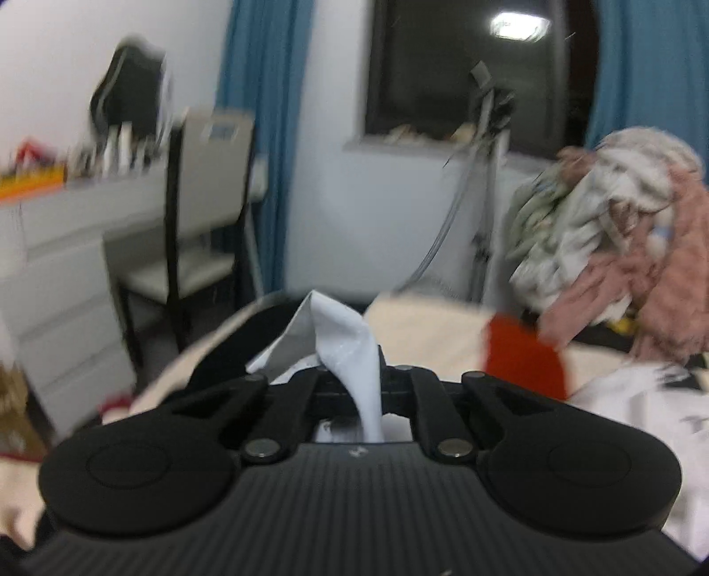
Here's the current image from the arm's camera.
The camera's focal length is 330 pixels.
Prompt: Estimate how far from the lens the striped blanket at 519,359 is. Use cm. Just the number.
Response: 24.8

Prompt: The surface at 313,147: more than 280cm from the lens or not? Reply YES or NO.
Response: NO

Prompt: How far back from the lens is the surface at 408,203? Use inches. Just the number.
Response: 53.1

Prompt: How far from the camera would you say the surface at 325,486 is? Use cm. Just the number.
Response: 4.6

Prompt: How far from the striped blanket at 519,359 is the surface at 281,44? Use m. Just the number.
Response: 1.563

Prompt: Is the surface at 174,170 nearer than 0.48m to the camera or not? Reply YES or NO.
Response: NO

